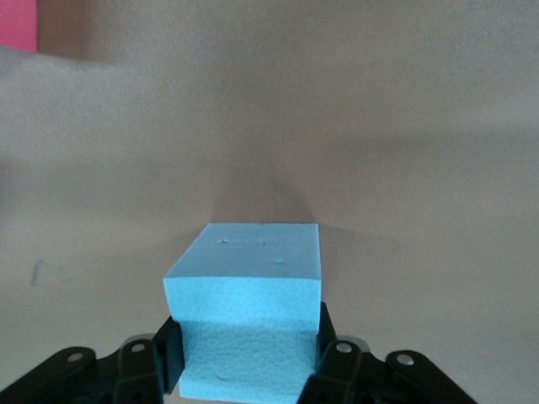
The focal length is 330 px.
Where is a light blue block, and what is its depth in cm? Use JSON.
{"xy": [244, 288], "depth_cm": 11.9}
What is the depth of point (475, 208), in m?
0.165
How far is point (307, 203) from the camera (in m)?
0.171
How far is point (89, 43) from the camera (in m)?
0.155
